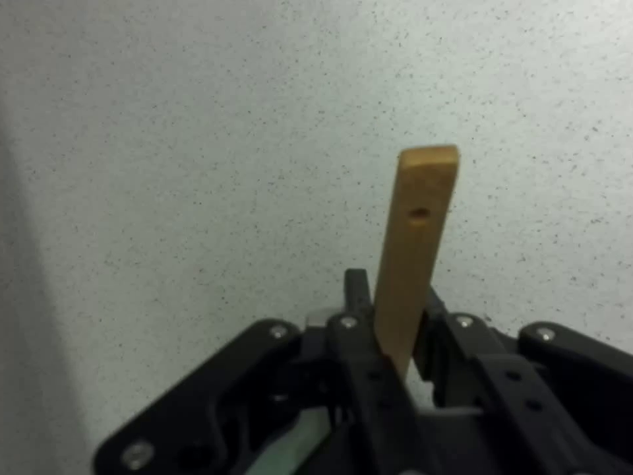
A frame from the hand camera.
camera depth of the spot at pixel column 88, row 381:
394mm
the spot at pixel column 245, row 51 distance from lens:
339mm
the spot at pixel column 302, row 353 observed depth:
118mm
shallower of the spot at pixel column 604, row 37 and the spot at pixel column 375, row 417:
the spot at pixel column 375, row 417
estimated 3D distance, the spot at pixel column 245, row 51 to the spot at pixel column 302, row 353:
276mm
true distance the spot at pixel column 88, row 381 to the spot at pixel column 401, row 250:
367mm
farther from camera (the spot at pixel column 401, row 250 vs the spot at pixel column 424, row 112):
the spot at pixel column 424, row 112
